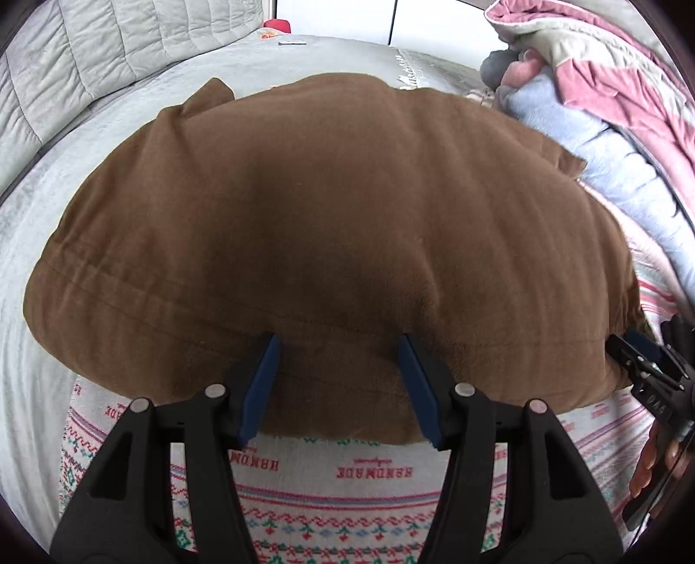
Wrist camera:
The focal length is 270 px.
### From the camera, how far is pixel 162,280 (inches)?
It's 4.7 inches away.

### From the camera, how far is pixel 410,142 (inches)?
It's 7.1 inches away.

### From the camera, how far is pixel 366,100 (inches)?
It's 8.0 inches away.

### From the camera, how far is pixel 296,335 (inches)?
It's 4.7 inches away.

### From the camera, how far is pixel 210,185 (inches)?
It's 5.7 inches away.

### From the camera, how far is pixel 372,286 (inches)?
It's 4.9 inches away.

